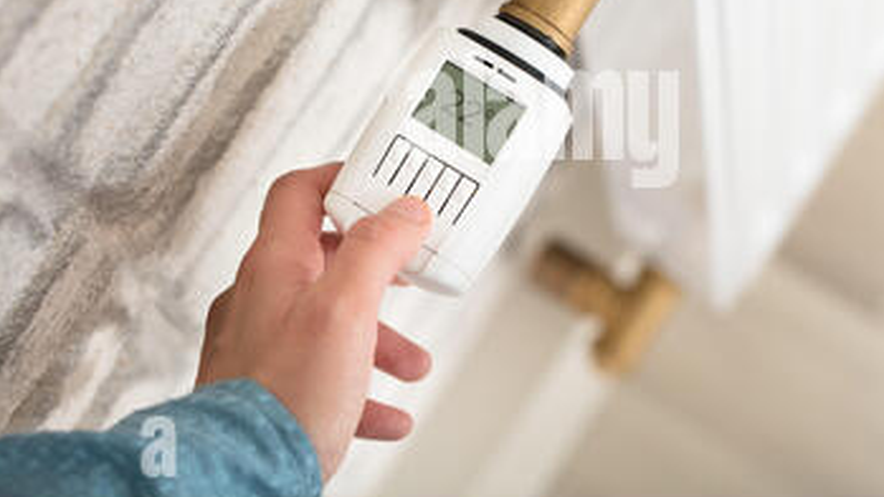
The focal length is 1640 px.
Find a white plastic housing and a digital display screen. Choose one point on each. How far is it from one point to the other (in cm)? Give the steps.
White plastic housing: at (452, 166), depth ≈ 51.9 cm
Digital display screen: at (469, 112), depth ≈ 52.0 cm
Difference across the image ≈ 1.8 cm
Depth difference = 52.0 - 51.9 = 0.1 cm
Total distance = √(difference across the image² + depth difference²) = √(1.8² + 0.1²) = 1.8 cm
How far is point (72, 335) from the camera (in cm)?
54.7
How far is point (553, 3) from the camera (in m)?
0.544
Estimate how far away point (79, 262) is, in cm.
53.0
